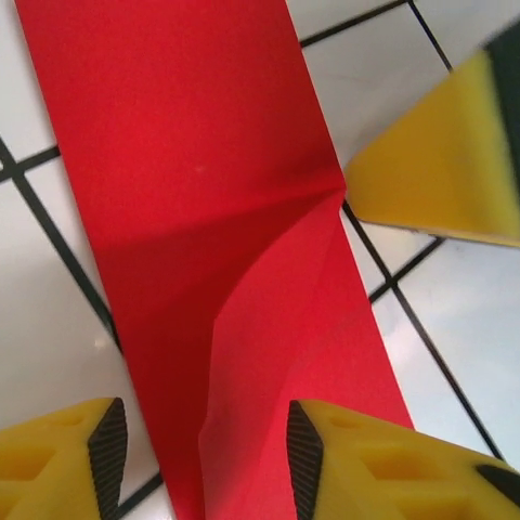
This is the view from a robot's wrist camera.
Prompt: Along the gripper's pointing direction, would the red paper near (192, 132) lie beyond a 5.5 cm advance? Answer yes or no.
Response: yes

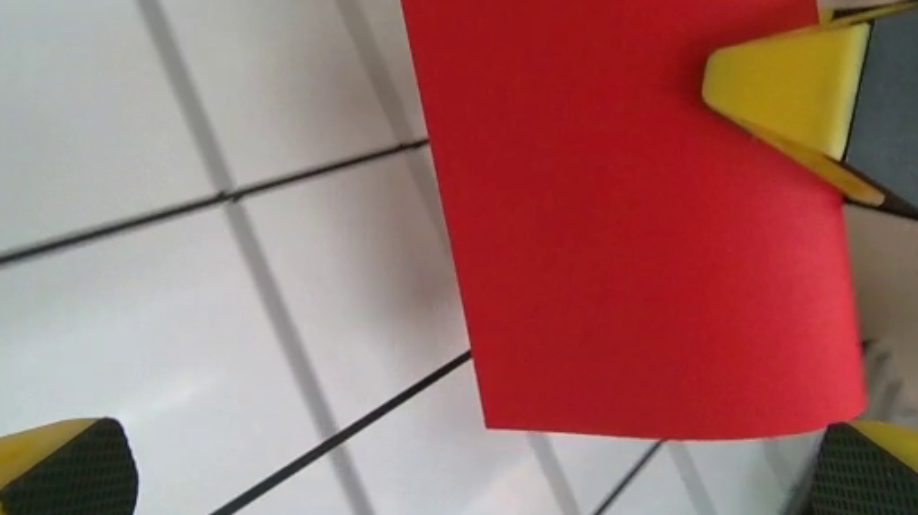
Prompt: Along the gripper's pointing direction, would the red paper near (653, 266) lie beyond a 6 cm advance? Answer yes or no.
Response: yes

